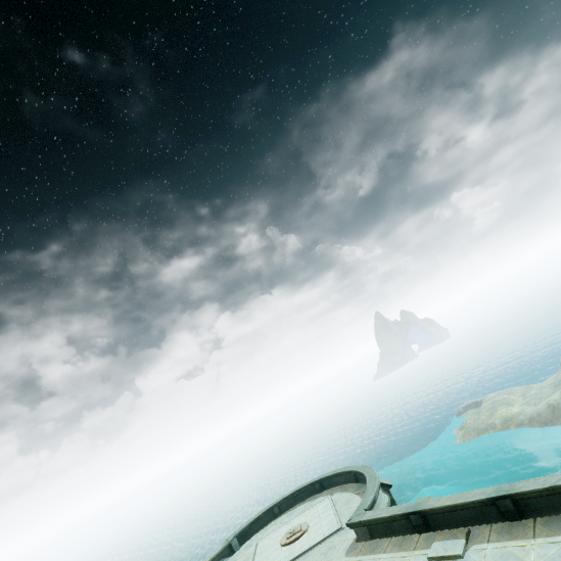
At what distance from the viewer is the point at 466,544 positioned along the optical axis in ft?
35.7

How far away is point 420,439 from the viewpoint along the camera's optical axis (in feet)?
252

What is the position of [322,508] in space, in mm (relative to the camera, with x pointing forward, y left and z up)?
(20735, -2809, -14872)

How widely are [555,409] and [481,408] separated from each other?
13.5 m

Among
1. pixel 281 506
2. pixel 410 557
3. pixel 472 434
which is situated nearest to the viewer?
pixel 410 557

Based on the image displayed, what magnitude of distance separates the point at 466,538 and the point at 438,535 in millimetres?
1194

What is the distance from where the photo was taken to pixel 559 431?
116 feet

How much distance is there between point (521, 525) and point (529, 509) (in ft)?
2.01

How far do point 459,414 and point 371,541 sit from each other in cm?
5147

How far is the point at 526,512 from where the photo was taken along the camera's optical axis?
34.7 ft

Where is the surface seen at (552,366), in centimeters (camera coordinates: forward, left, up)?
(7430, -6480, -2055)

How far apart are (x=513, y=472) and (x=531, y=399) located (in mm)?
12940

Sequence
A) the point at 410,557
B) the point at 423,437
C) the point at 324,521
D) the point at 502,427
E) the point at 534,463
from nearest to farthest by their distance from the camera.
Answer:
1. the point at 410,557
2. the point at 324,521
3. the point at 534,463
4. the point at 502,427
5. the point at 423,437

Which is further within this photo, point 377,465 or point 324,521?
point 377,465

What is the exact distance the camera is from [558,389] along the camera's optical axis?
42107 millimetres

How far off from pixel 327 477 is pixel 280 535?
5.25 metres

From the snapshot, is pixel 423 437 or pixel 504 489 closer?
pixel 504 489

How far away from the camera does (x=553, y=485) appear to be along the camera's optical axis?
32.6 ft

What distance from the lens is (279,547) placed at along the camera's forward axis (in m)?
18.8

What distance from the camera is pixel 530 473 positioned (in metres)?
34.9

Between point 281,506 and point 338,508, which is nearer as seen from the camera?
point 338,508

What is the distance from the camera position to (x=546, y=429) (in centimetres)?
3678

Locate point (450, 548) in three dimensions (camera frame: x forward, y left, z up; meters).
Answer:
(10.99, -6.01, -9.45)
